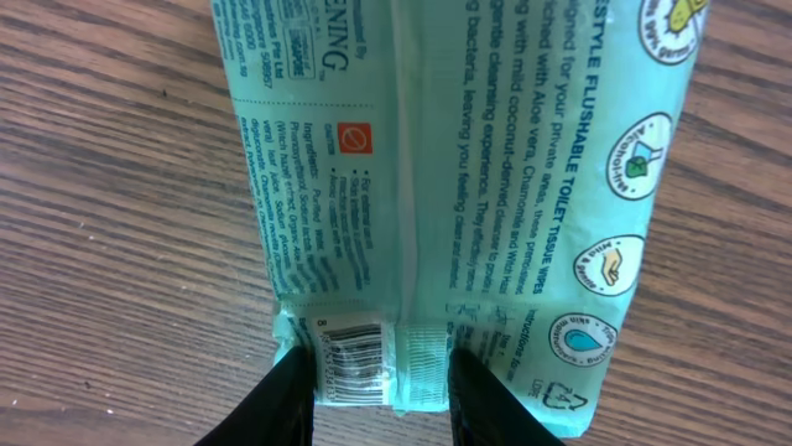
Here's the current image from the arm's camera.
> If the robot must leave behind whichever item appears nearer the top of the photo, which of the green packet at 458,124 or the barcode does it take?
the barcode
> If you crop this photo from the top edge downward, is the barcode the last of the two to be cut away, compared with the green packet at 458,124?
yes
